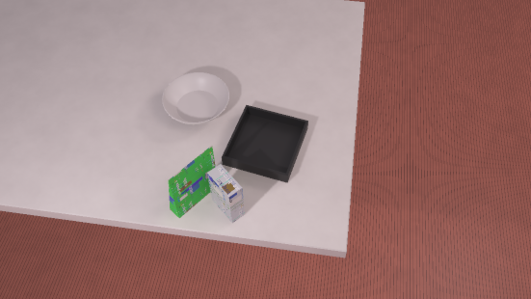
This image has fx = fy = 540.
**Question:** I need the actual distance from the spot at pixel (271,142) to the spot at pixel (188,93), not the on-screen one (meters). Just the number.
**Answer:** 0.232

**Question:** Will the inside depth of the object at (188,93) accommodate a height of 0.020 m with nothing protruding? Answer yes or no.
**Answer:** Yes

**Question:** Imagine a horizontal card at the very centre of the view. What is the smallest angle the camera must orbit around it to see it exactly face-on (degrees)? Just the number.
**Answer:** 35

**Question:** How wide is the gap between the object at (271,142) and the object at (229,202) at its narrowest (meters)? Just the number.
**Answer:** 0.059

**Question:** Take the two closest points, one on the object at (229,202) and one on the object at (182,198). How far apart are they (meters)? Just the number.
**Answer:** 0.016

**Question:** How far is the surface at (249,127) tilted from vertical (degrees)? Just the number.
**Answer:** 89

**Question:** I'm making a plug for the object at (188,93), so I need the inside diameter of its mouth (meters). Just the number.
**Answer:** 0.143

